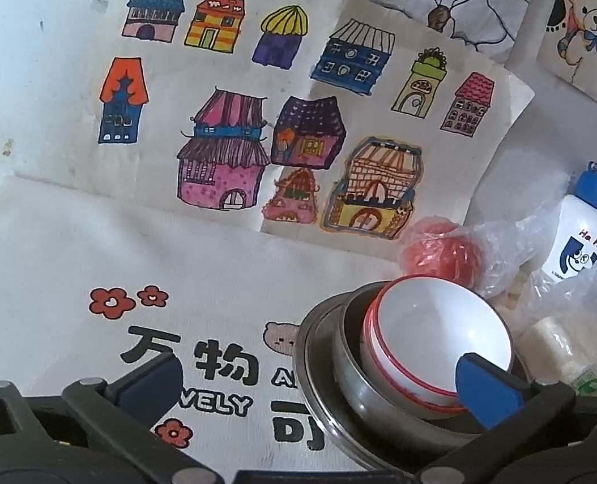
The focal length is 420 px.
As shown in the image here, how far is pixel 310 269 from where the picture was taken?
378 millimetres

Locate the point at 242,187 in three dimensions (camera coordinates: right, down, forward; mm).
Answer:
(-52, -51, 389)

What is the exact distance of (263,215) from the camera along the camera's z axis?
0.401 m

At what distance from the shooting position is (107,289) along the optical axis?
28.0 cm

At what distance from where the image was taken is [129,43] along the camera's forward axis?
310 mm

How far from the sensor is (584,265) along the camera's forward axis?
1.127ft

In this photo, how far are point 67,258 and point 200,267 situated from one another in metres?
0.109

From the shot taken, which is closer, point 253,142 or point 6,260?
point 6,260

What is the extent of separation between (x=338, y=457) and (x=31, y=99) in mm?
390

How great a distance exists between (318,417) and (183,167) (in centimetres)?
26.0

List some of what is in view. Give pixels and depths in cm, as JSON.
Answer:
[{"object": "steel plate", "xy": [315, 375], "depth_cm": 22.8}, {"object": "printed cloth", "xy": [88, 307], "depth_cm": 25.9}, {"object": "steel bowl", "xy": [357, 394], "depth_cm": 19.8}]

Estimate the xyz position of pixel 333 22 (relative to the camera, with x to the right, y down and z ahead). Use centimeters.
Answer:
(2.7, -18.0, 31.3)

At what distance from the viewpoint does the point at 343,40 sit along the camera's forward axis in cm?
32.2

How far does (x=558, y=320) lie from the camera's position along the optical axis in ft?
0.926

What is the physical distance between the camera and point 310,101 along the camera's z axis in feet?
1.140

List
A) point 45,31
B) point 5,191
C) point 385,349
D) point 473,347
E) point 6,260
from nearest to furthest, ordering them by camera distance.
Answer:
point 385,349 < point 473,347 < point 6,260 < point 45,31 < point 5,191

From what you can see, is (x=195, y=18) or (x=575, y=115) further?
(x=575, y=115)

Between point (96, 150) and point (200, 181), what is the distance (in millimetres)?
106
